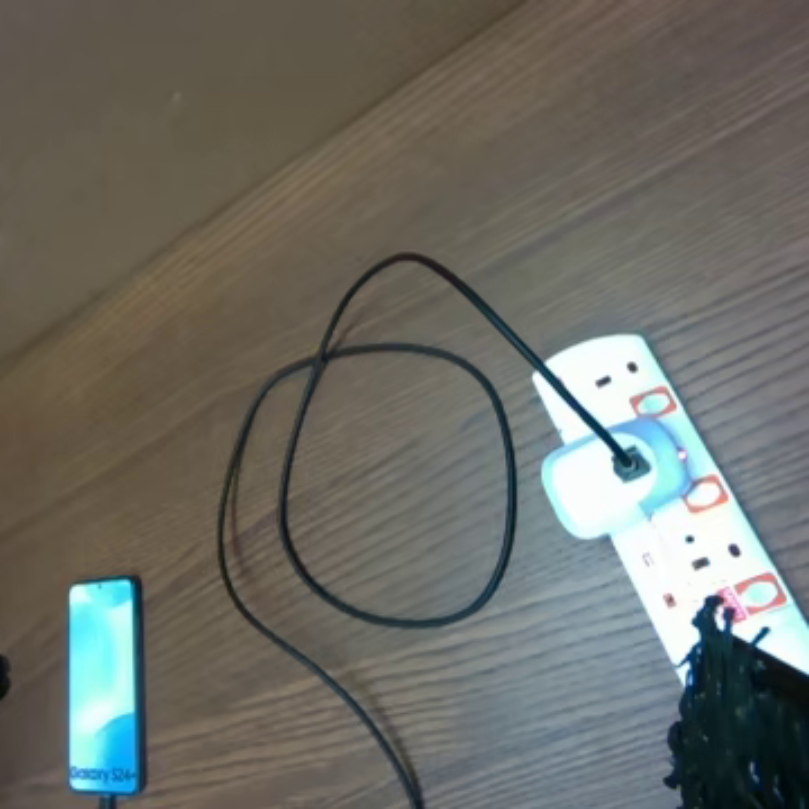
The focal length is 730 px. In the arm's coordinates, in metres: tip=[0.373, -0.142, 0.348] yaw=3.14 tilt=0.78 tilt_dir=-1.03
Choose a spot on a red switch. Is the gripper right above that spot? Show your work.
Red switch: pixel (749, 596)
Where the gripper would land: (633, 591)
Gap right in the picture ~ 0.054 m
Gap up in the picture ~ -0.002 m
Picture right, in the arm's axes = (cos(yaw), sin(yaw)) = (cos(3.14), sin(3.14)) = (-1.000, 0.002)
Picture up, in the arm's axes = (-sin(yaw), cos(yaw)) = (-0.002, -1.000)
Move = gap right * picture right + gap up * picture up = 0.054 * (-1.000, 0.002) + (-0.002) * (-0.002, -1.000) = (-0.054, 0.002) m
Target = tip + move = (0.373, -0.142) + (-0.054, 0.002) = (0.319, -0.140) m
Distance to move = sqrt((-0.054)**2 + 0.002**2) = 0.054 m
Lined up (within 0.02 m)? 0.054 >= 0.02, so no
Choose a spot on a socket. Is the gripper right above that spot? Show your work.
Socket: pixel (724, 558)
Where the gripper would land: (633, 591)
Gap right in the picture ~ 0.044 m
Gap up in the picture ~ 0.017 m
Picture right, in the arm's axes = (cos(yaw), sin(yaw)) = (cos(3.14), sin(3.14)) = (-1.000, 0.002)
Picture up, in the arm's axes = (-sin(yaw), cos(yaw)) = (-0.002, -1.000)
Move = gap right * picture right + gap up * picture up = 0.044 * (-1.000, 0.002) + 0.017 * (-0.002, -1.000) = (-0.044, -0.017) m
Target = tip + move = (0.373, -0.142) + (-0.044, -0.017) = (0.329, -0.159) m
Distance to move = sqrt((-0.044)**2 + (-0.017)**2) = 0.047 m
Lined up (within 0.02 m)? 0.047 >= 0.02, so no
